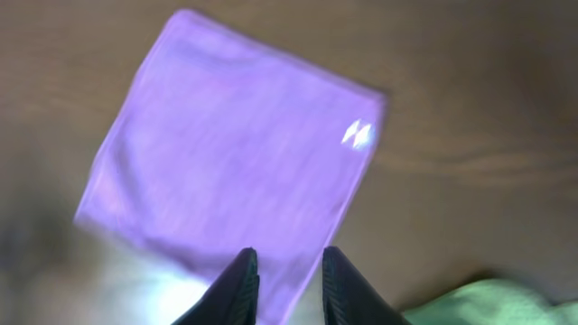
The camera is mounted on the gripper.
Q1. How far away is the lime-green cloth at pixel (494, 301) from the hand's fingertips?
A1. about 0.320 metres

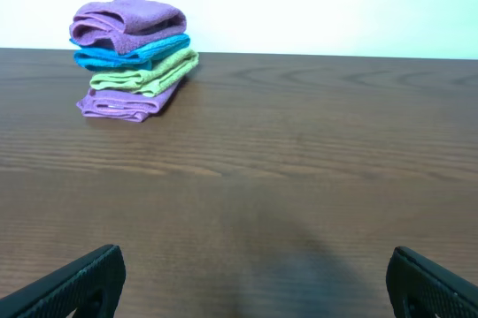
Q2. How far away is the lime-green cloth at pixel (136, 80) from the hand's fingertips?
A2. about 0.366 metres

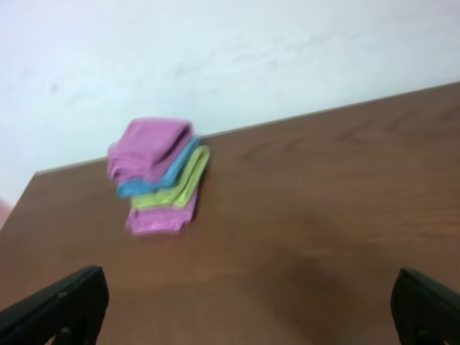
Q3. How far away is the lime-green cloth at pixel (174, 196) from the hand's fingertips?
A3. about 0.446 metres

